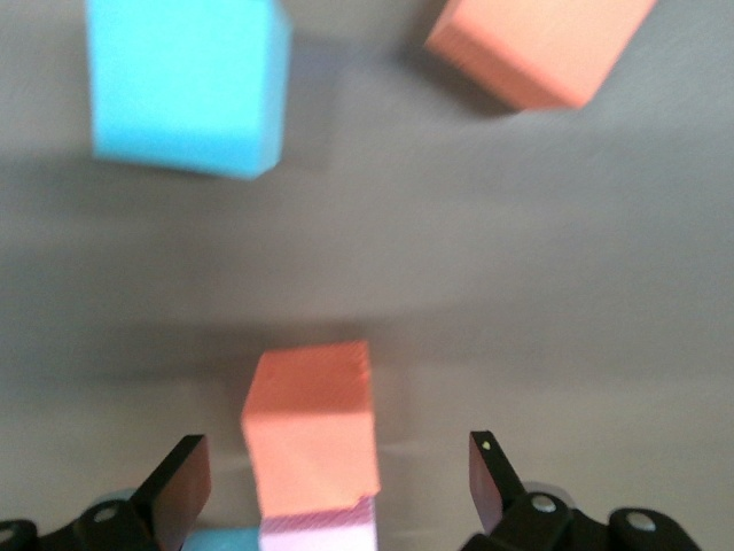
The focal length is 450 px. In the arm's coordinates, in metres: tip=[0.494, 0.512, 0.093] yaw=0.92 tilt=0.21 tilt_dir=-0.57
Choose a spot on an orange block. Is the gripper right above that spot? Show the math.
Orange block: at (311, 426)
Where the gripper would land: (345, 329)
Gap right in the image ≈ -0.015 m
Gap up in the image ≈ -0.019 m
Image right, in the arm's axes = (cos(yaw), sin(yaw)) = (cos(0.92), sin(0.92)) = (0.606, 0.796)
Image up, in the arm's axes = (-sin(yaw), cos(yaw)) = (-0.796, 0.606)
Move = gap right × image right + gap up × image up = -0.015 × (0.606, 0.796) + (-0.019) × (-0.796, 0.606) = (0.006, -0.023) m
Target = tip + move = (0.494, 0.512) + (0.006, -0.023) = (0.500, 0.489) m
Distance to move = √(0.006² + (-0.023)²) = 0.024 m
Lined up (within 0.02 m)? 0.024 ≥ 0.02, so no
